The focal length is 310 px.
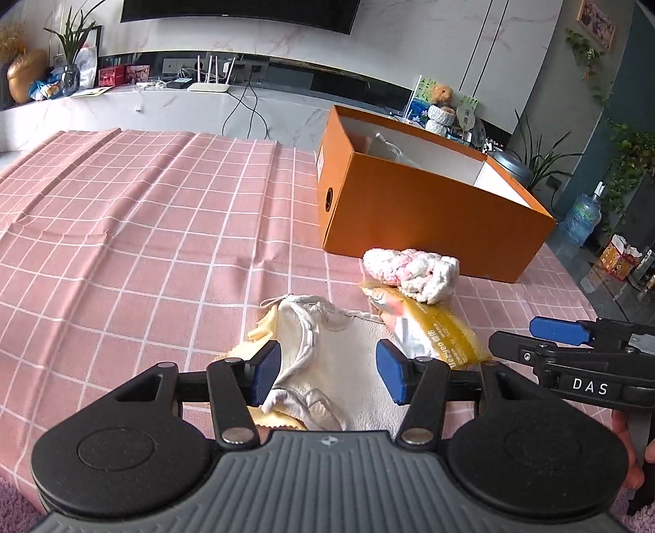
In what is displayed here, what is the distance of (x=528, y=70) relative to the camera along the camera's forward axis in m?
1.252

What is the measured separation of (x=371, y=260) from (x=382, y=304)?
44 millimetres

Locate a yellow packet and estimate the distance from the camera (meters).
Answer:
(438, 332), 0.227 meters

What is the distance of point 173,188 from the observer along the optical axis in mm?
354

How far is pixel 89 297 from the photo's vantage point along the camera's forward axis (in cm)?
20.9

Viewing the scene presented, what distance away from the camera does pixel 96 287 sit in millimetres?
218

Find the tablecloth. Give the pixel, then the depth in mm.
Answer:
(143,245), 271 mm

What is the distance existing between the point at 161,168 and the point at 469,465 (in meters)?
0.475

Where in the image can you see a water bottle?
(581,212)

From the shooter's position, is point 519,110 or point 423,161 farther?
point 519,110

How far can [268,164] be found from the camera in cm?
45.5

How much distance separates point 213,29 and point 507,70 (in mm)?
1664

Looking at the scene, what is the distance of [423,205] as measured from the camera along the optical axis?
296 millimetres

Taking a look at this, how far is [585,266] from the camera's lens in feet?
5.512

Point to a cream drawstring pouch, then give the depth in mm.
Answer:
(328, 340), 238 mm

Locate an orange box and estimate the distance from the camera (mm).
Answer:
(430, 217), 306 mm

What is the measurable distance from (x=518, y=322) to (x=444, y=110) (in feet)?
4.706

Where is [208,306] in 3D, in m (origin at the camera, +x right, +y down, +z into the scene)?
(-0.100, 0.028, 0.243)

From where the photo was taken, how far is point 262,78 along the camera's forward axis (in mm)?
1334

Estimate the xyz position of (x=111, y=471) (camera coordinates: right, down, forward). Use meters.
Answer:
(-0.044, 0.040, 0.040)

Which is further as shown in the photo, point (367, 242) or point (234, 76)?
point (234, 76)

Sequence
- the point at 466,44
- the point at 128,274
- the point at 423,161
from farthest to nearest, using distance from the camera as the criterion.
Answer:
the point at 466,44, the point at 423,161, the point at 128,274
